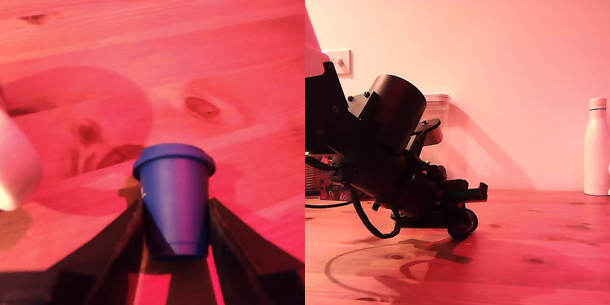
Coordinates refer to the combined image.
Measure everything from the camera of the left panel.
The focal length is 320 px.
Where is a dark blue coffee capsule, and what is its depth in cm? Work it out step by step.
Position in the image: (175, 199)
Opposite edges: (174, 143), (174, 259)
Size in the image = 259 - 143 = 116 px
Actual size ≈ 4.4 cm
Distance from the camera = focal length · actual size / size in the image = 320 · 4.4 / 116 = 12.1 cm
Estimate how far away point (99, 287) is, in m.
0.08
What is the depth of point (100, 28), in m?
0.23
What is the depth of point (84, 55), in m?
0.21
